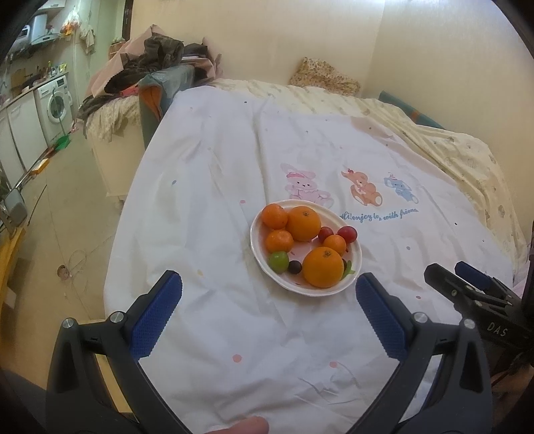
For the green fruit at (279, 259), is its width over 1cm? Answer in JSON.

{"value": true}

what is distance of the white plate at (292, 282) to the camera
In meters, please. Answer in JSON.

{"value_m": 0.289}

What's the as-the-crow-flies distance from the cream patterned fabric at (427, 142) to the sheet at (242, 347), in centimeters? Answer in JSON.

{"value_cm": 110.7}

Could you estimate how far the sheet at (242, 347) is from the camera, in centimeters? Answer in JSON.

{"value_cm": 20.5}

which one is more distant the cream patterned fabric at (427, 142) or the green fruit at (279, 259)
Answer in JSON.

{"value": "cream patterned fabric"}

